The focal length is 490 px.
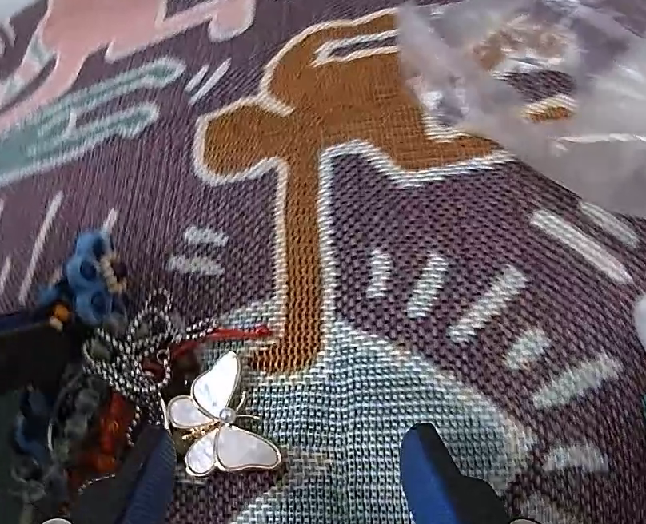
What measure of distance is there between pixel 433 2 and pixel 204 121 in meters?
0.139

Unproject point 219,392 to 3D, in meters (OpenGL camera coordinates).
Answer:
(-0.033, -0.041, -0.150)

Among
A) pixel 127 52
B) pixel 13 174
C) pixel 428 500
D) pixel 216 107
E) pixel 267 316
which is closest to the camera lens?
pixel 428 500

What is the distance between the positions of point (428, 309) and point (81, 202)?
0.572 feet

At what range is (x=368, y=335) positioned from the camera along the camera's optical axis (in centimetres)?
15.7

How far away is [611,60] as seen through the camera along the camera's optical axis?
15.3 centimetres

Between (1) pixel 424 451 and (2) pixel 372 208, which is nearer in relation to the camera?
(1) pixel 424 451

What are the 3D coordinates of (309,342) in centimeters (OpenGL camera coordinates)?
(-0.5, -2.6, -16.1)

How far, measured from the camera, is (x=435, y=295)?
15.9 cm

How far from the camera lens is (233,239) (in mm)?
189

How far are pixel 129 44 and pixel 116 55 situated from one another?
0.46 inches

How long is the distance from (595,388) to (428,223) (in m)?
0.080

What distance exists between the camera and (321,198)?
18.8 cm

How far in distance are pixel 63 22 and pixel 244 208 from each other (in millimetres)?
269

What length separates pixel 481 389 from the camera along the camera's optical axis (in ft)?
0.461

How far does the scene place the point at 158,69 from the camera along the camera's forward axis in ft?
0.869

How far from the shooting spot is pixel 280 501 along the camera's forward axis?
137 mm

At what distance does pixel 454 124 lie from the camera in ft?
0.629

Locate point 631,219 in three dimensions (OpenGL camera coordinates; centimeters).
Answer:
(11.3, 1.8, -15.5)

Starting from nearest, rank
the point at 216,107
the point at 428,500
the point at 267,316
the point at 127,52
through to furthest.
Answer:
the point at 428,500, the point at 267,316, the point at 216,107, the point at 127,52

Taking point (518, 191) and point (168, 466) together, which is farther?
point (518, 191)

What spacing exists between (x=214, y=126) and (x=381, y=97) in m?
0.078

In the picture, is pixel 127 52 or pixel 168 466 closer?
pixel 168 466
